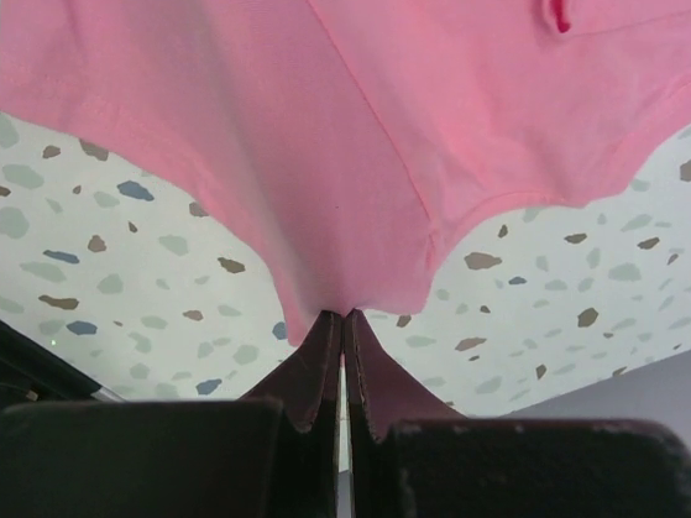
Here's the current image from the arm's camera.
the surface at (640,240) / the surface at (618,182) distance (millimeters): 58
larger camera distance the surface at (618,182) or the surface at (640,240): surface at (640,240)
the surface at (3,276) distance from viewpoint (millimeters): 249
